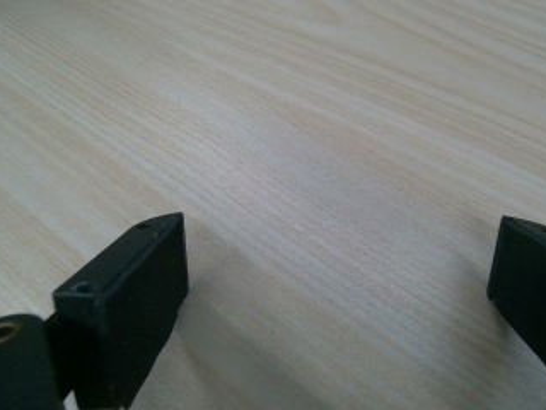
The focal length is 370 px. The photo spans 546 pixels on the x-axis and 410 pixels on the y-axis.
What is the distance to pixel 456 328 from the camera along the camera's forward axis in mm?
96

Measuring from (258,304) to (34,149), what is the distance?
9.7 centimetres

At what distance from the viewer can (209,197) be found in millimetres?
121

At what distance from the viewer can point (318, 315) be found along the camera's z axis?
10.1cm

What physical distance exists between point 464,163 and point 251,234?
0.244 ft

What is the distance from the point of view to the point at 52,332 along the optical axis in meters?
0.056

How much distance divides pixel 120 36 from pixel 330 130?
0.328 feet

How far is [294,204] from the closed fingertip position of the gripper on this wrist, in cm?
1.4

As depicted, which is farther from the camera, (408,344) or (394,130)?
(394,130)

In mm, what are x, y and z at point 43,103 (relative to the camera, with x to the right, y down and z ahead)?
(-86, -38, 145)

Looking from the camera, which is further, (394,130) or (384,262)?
(394,130)

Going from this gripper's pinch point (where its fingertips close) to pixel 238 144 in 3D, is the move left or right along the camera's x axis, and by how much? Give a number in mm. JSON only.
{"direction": "left", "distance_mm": 29}

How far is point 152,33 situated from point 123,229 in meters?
0.090

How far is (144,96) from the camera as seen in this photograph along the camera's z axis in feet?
0.469

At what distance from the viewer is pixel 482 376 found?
90 mm

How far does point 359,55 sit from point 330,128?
3.9 centimetres

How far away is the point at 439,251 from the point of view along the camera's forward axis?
0.106 metres

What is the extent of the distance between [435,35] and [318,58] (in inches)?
2.02

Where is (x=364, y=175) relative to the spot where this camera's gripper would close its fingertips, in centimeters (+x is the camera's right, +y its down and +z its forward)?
(1.3, -1.6, 0.9)

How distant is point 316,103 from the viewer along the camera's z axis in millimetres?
136

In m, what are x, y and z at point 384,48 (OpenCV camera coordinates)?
(0.045, -0.063, 0.147)

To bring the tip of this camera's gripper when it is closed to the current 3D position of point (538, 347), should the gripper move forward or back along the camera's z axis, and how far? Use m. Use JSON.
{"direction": "back", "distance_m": 0.041}

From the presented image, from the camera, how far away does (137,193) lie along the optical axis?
12.3 cm

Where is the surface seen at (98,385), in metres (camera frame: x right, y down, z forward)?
(-0.026, 0.027, 0.057)

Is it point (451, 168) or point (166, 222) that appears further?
point (451, 168)

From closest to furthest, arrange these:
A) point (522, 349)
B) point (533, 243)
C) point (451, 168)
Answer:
point (533, 243), point (522, 349), point (451, 168)

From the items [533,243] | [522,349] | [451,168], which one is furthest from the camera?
[451,168]
